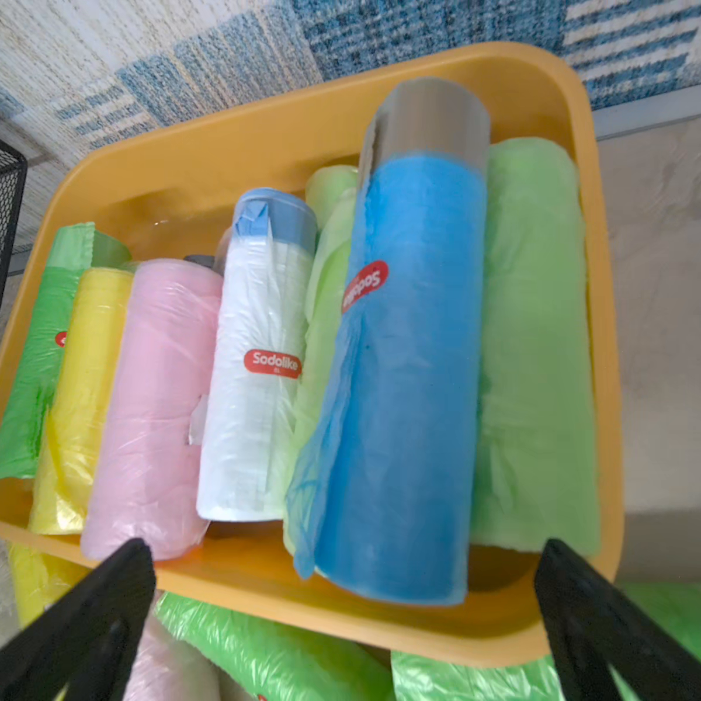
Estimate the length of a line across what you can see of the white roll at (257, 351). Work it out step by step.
Real size: about 14.4 cm
Opposite edges: (240, 521), (275, 190)
Apparent size = sqrt((275 - 240)^2 + (521 - 190)^2) = 333 px
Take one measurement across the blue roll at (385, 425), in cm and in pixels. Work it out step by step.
Real size: about 12.3 cm
Opposite edges: (373, 598), (404, 154)
Apparent size = sqrt((404 - 373)^2 + (598 - 154)^2) = 445 px
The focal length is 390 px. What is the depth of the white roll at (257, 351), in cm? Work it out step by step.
Depth = focal length * real size / apparent size = 390 * 14.4 / 333 = 16.9 cm
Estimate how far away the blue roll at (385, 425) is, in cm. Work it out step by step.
Depth = focal length * real size / apparent size = 390 * 12.3 / 445 = 10.8 cm
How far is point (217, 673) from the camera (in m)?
0.227
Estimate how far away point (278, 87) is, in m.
0.265
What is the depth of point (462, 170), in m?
0.131
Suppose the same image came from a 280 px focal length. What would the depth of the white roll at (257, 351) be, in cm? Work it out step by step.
Depth = focal length * real size / apparent size = 280 * 14.4 / 333 = 12.1 cm
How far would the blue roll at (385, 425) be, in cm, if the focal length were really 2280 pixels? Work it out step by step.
Depth = focal length * real size / apparent size = 2280 * 12.3 / 445 = 63.0 cm
